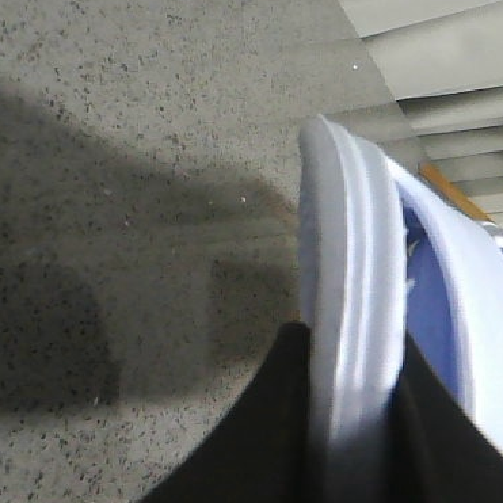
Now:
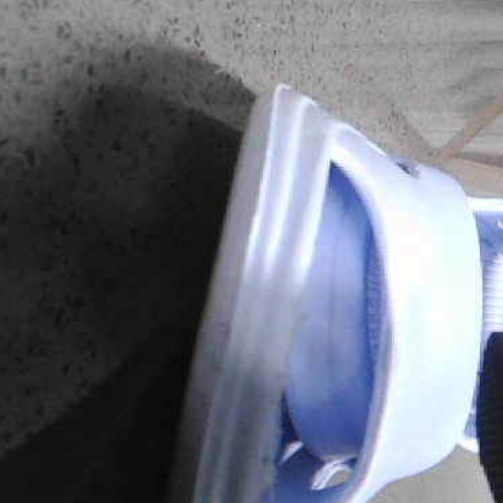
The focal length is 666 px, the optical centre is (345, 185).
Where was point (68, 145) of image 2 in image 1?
out of view
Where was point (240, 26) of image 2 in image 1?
[52, 210]
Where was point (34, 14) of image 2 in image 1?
out of view
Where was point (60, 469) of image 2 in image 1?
on the gripper
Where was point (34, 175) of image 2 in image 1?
out of view
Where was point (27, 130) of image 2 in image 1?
out of view
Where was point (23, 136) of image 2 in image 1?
out of view
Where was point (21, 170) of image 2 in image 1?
out of view
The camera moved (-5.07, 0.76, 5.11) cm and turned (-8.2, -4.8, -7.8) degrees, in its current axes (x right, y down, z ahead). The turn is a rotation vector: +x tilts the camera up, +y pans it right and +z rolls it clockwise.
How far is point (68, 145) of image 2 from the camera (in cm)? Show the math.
Same point in image 1: out of view, so can't triangulate
Depth by eye ≈ 13.5 cm
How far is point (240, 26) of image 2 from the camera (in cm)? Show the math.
Same point in image 1: (52, 210)
Lens distortion: small
With the camera's turn undone = (52, 210) rotated by (8.2, 4.8, 7.8) degrees = (120, 80)
Shift in x = 120 − 240 = -120 px
Pixels from centre = 120 − 345 = -225 px
Depth = (focal length × move right − pixels from centre × move ahead) / shift = (666 × (-5.07) − (-225) × 5.11) / (-120) = (-3376.62 − (-1149.75)) / (-120) = -2226.87 / (-120) = 18.6 cm
